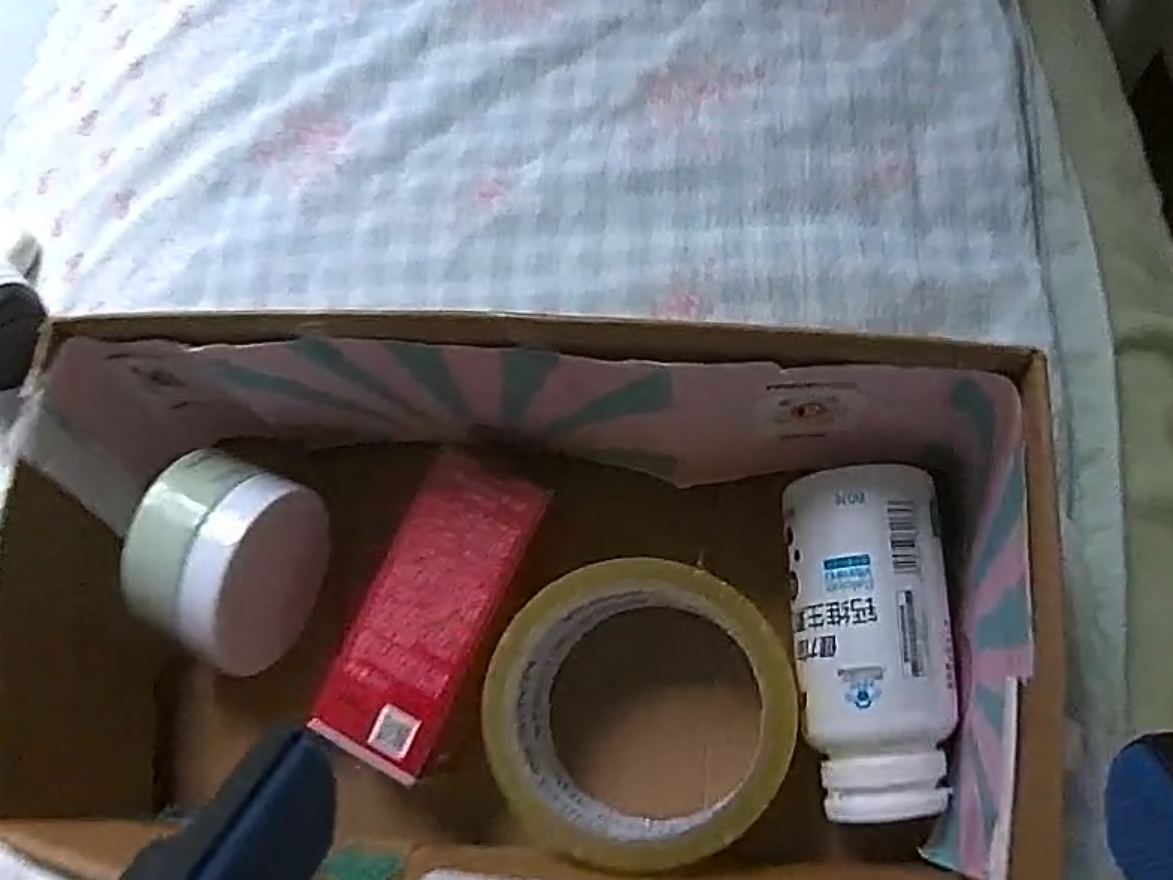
Q: Keeping the camera still, which direction would the white pill bottle have to move to be centred left-to-right in the image? Answer left or right.
A: left
Q: If we moved the green-and-white jar instead of the camera, which way sideways would it need to go to be horizontally centred in the photo?
A: right
Q: Does the white pill bottle have a width below 3cm? Write 1 for yes and 0 for no.
A: 0
Q: Imagine someone sliding the tape roll over to the red carton at <432, 617>. Right or left, in the image?
A: left
Q: To head to the green-and-white jar, should the tape roll move down or up in the image?
A: up
